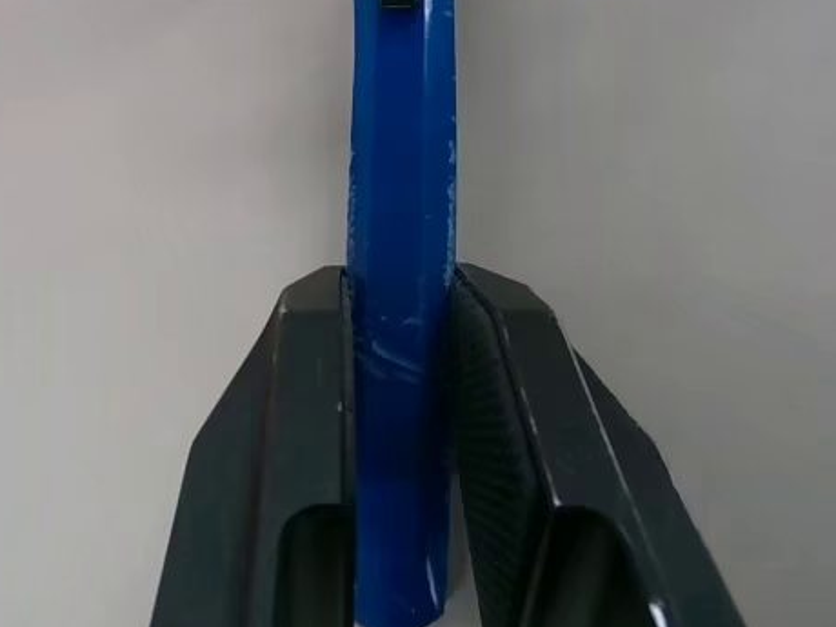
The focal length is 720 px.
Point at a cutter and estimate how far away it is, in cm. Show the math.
Location: (402, 222)
Endpoints: (348, 233), (455, 233)
Size in pixels = 455 − 348 = 107 px
Physical size ≈ 1.4 cm
Depth = focal length × physical size / size in pixels = 720 × 1.4 / 107 = 9.4 cm
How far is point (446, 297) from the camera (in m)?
0.09
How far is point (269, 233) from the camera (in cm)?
10.9
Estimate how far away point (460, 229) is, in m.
0.10
